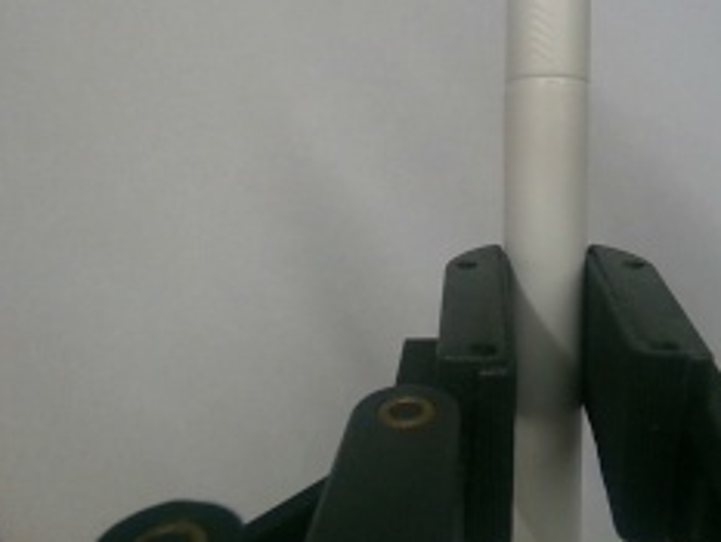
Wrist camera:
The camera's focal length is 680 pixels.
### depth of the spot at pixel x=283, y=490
About 161 millimetres

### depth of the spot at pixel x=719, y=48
About 183 millimetres

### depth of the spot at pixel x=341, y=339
About 170 millimetres

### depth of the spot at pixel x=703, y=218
About 168 millimetres

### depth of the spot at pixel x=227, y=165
About 188 millimetres

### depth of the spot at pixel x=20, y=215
About 189 millimetres

